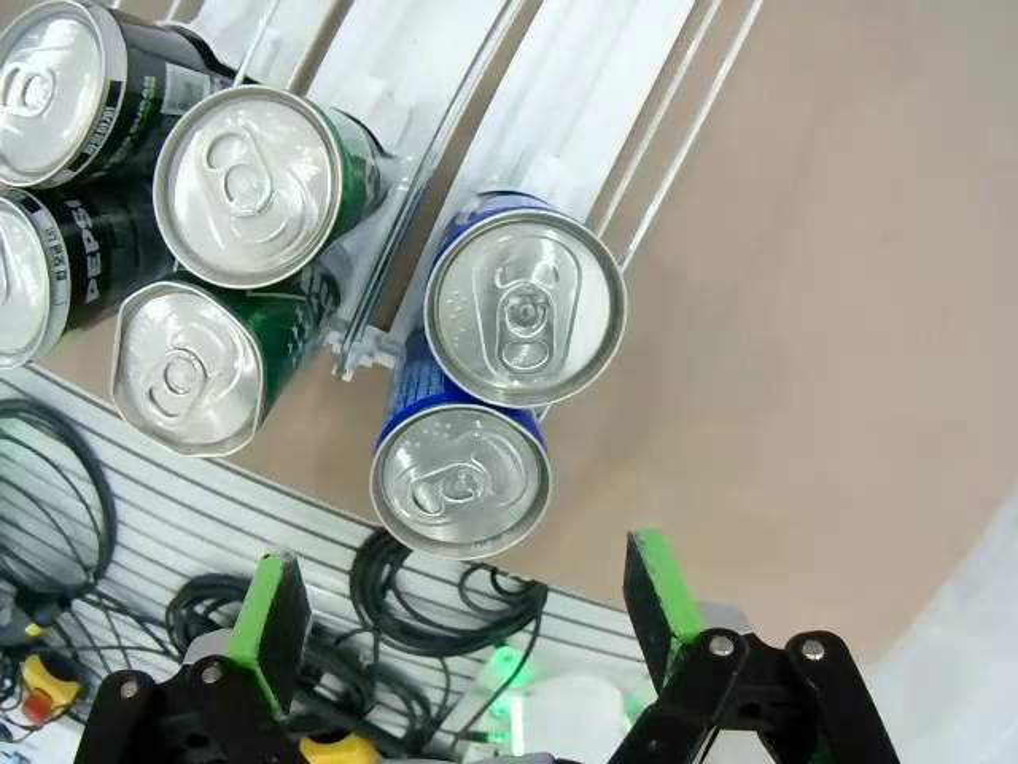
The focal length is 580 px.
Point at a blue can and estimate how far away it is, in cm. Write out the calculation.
Location: (463, 479)
Edges: (383, 429), (549, 474)
Span in the image = sqrt((549 - 383)^2 + (474 - 429)^2) = 172 px
Actual span ≈ 4.8 cm
Distance = focal length * actual span / span in the image = 580 * 4.8 / 172 = 16.2 cm
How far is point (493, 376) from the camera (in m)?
0.148
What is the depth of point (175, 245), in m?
0.125
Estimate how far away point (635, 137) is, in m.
0.259
